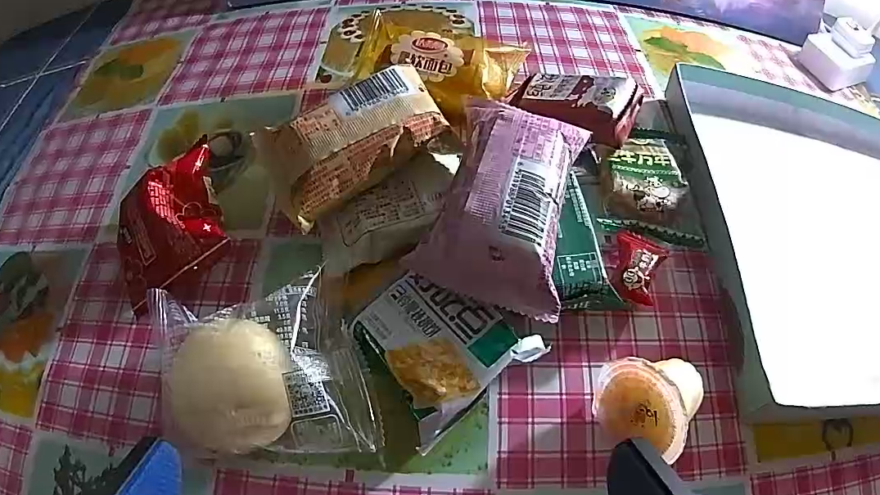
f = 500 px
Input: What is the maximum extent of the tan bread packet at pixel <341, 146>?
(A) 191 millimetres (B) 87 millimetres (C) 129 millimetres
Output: (B)
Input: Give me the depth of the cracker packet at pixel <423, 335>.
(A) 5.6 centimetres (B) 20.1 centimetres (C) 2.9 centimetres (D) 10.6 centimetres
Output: (B)
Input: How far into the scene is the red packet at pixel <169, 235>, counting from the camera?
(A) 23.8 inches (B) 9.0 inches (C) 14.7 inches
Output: (B)
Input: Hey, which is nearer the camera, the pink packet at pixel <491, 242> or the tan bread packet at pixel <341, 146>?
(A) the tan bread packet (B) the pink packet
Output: (B)
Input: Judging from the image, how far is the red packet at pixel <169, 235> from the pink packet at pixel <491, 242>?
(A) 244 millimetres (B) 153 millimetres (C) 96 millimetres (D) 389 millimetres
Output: (B)
